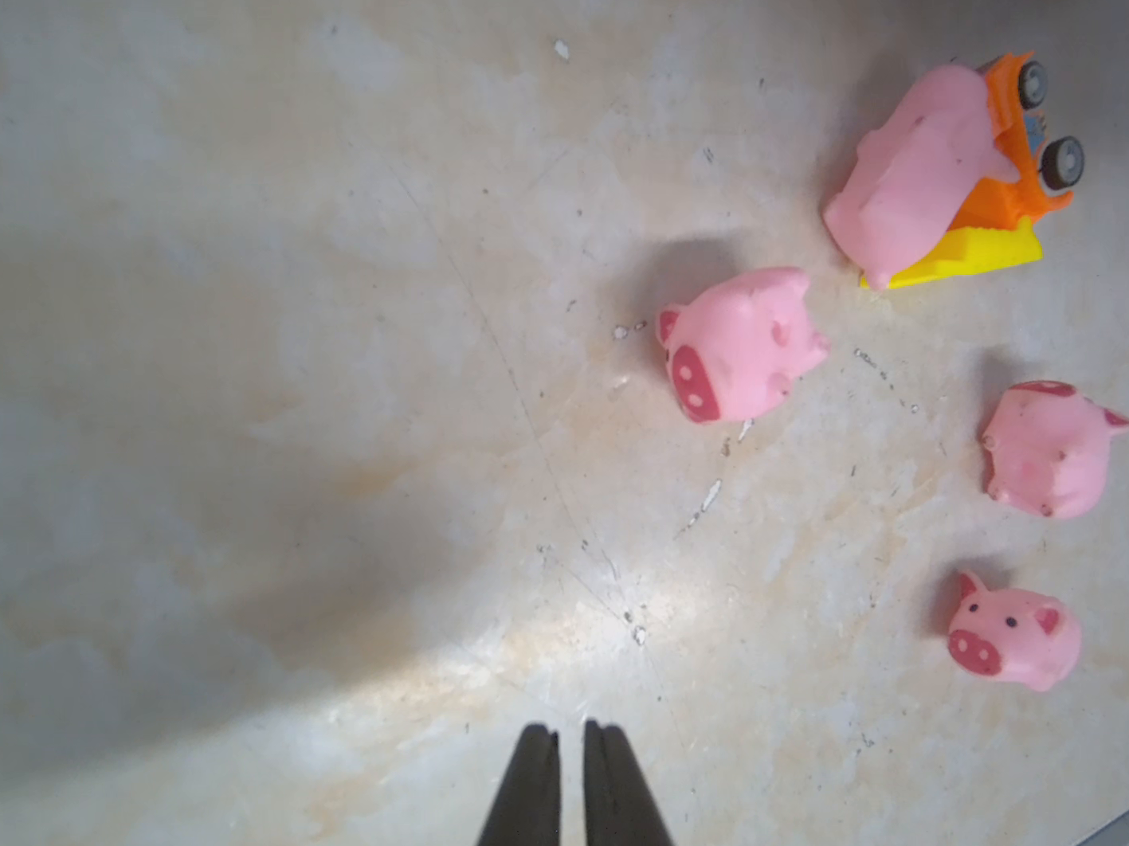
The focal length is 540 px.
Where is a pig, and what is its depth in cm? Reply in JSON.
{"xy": [742, 343], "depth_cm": 11.9}
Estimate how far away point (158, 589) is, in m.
0.107
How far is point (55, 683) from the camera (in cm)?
10.3
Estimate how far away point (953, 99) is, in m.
0.130
